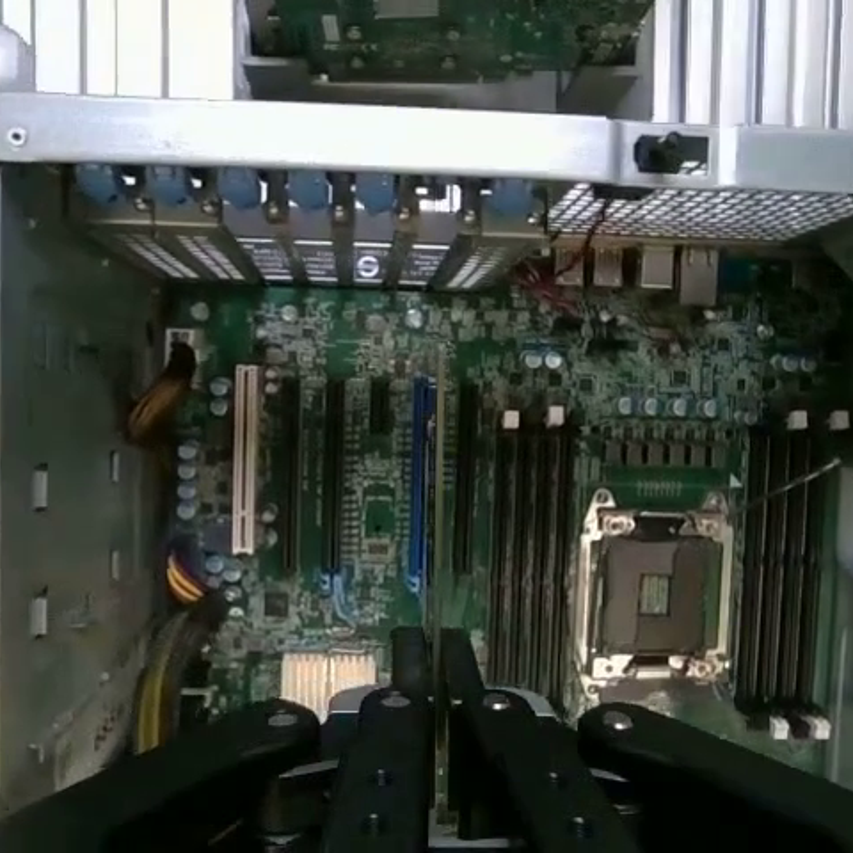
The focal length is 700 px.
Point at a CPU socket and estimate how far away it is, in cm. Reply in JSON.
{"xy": [653, 578], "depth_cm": 33.8}
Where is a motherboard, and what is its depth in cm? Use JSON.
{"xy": [558, 475], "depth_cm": 33.3}
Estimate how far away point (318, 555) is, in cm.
33.2
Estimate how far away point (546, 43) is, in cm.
29.5
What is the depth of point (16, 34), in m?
0.21
